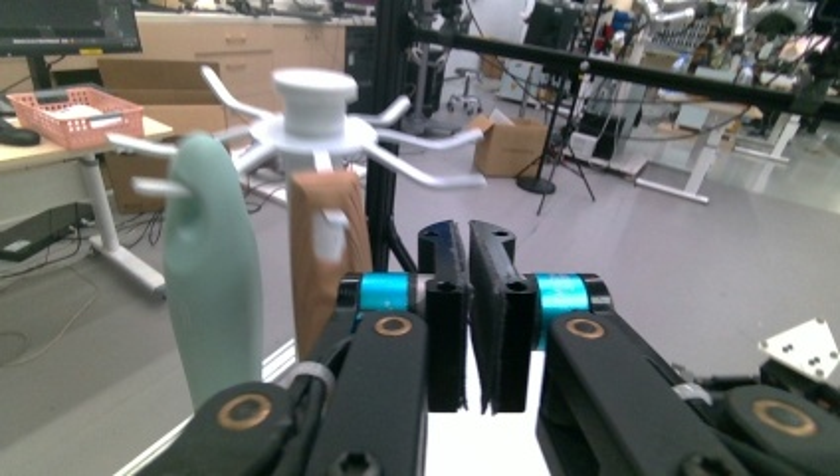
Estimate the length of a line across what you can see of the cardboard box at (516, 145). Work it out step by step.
Real span: about 45.4 cm
Edge pixels: (476, 145), (541, 145)
Span in pixels = 541 - 476 = 65 px
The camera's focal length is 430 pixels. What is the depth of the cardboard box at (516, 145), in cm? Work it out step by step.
Distance = focal length * real span / span in pixels = 430 * 45.4 / 65 = 300.3 cm
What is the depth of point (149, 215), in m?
2.074
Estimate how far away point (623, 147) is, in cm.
370.3
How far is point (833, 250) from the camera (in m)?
2.629
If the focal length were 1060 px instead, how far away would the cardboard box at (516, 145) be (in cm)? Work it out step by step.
Distance = focal length * real span / span in pixels = 1060 * 45.4 / 65 = 740.4 cm
